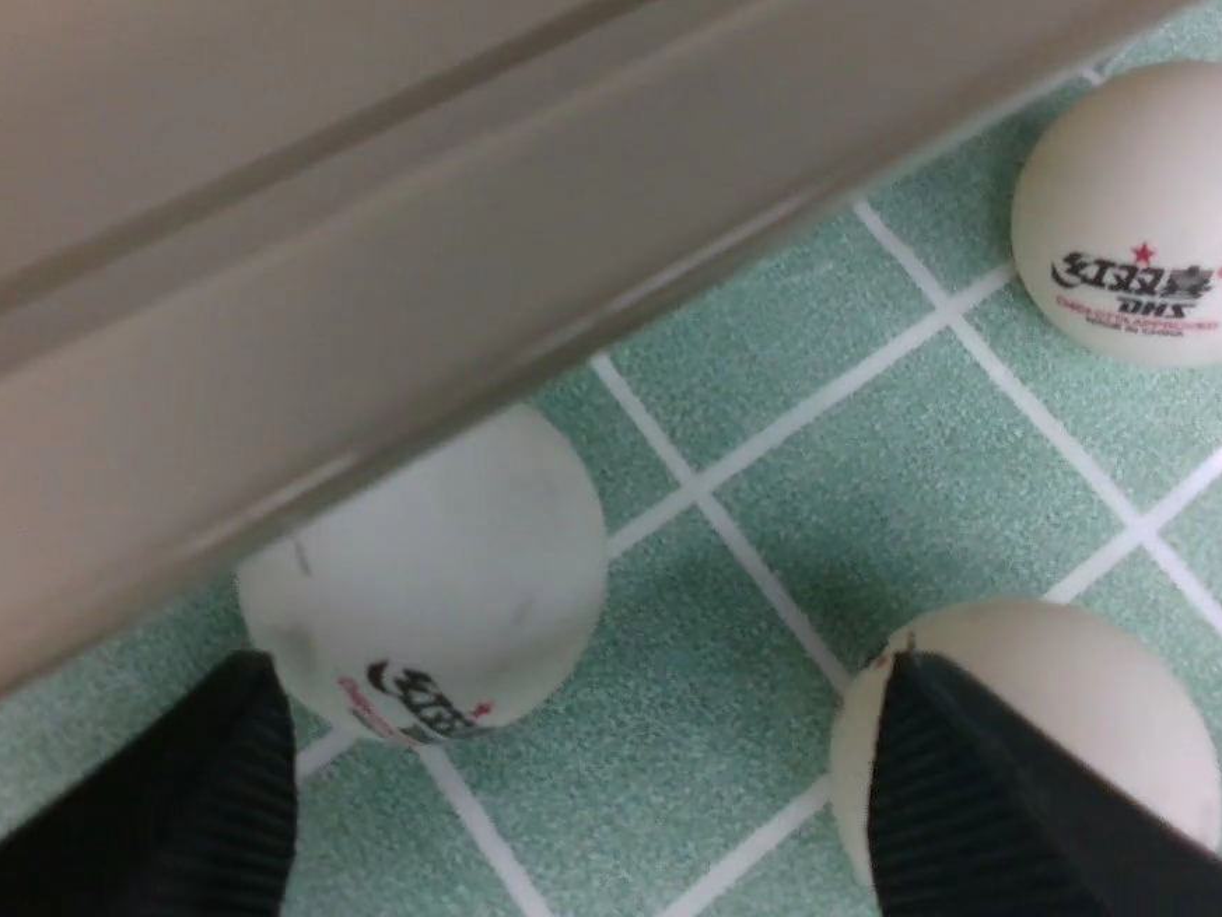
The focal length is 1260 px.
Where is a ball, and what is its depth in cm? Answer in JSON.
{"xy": [1179, 221], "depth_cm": 15.2}
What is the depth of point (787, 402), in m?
0.17
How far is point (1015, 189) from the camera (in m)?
0.18
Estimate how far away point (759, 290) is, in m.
0.17
